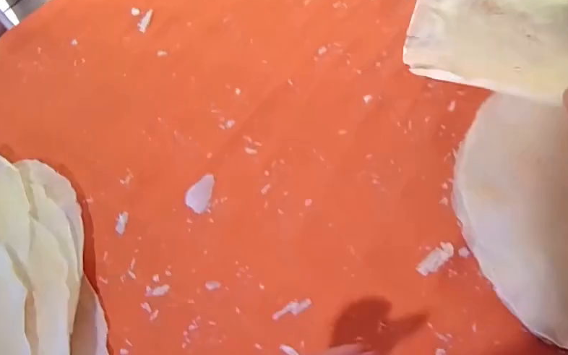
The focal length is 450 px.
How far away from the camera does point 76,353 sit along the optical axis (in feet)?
1.77

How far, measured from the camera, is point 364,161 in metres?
0.53

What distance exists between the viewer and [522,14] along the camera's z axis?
1.772ft

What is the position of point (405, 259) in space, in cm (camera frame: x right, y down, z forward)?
(13.4, 9.3, 48.2)

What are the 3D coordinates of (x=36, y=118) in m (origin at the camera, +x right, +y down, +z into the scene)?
(-0.465, -0.096, 0.722)

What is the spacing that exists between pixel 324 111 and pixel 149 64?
317 millimetres

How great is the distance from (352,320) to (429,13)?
0.42 meters

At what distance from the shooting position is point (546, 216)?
44.3 centimetres

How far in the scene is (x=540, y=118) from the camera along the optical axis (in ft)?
1.53

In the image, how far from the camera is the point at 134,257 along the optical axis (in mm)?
573

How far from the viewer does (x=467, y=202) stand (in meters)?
0.48

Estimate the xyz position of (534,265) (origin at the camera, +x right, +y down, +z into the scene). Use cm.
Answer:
(27.4, 10.4, 43.2)

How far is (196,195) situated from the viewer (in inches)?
22.77

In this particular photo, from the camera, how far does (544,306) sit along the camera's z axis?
1.358 ft
